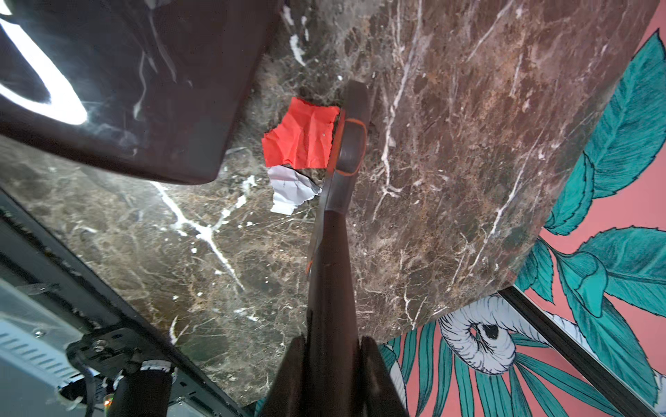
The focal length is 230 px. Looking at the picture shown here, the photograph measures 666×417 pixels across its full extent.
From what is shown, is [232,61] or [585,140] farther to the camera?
[585,140]

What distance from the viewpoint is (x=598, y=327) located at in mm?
490

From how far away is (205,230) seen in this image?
0.253 m

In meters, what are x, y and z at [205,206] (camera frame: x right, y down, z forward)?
(-0.128, -0.010, 0.240)

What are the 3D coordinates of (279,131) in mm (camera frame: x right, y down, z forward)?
(-48, -75, 219)

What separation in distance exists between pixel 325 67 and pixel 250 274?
0.789 ft

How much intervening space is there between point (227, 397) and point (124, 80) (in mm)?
511

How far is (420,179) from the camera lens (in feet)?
1.030

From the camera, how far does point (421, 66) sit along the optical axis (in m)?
0.235

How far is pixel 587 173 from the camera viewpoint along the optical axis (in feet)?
1.425

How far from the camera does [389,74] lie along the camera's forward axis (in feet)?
0.750

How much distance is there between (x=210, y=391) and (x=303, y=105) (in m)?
0.476

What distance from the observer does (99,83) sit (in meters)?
0.144

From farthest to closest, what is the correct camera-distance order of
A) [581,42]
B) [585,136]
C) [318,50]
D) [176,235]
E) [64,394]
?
[585,136] > [64,394] > [581,42] > [176,235] > [318,50]

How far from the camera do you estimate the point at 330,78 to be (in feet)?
0.700

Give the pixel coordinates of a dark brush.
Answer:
[329, 253]

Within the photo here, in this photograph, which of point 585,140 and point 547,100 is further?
point 585,140

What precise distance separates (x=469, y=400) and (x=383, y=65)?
0.631 metres
